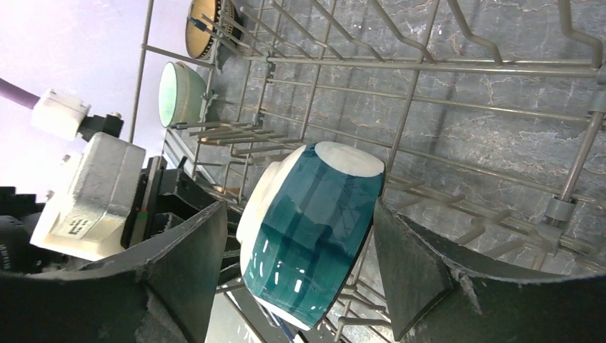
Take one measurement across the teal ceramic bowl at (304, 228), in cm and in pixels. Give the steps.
Real size ≈ 9.1 cm
Edges: (266, 307), (341, 144)
Size in the image = sqrt((341 - 266)^2 + (307 - 144)^2) = 179 px
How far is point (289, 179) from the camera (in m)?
0.150
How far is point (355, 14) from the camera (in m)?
0.322
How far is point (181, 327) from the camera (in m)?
0.091
